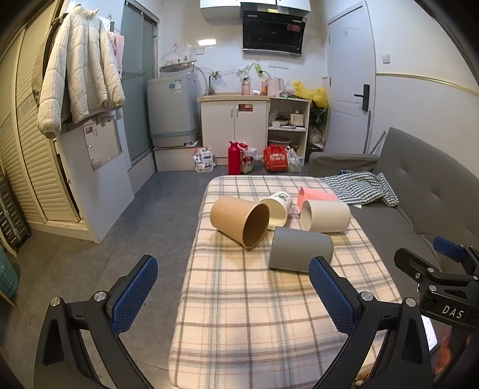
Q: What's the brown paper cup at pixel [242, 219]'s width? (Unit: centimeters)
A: 7.3 cm
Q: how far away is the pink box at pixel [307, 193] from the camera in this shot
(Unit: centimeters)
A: 39.8 cm
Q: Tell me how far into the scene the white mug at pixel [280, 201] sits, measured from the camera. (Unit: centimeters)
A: 35.8 cm
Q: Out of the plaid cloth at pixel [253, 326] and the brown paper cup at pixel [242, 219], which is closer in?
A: The plaid cloth
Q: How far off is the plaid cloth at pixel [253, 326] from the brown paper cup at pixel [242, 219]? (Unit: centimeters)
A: 17.0 cm
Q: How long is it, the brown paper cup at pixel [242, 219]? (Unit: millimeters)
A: 115 mm
